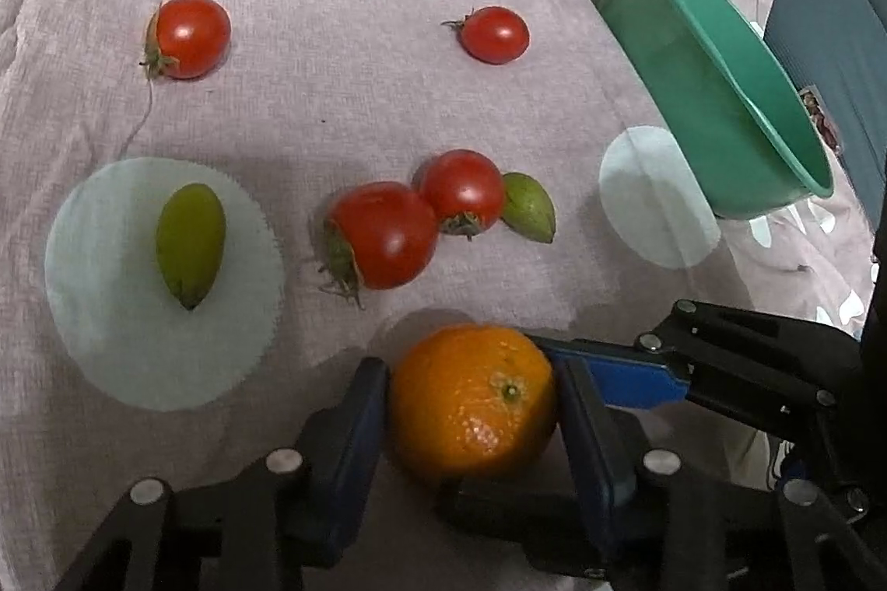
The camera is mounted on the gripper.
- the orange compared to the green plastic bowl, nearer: The orange.
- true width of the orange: 39 mm.
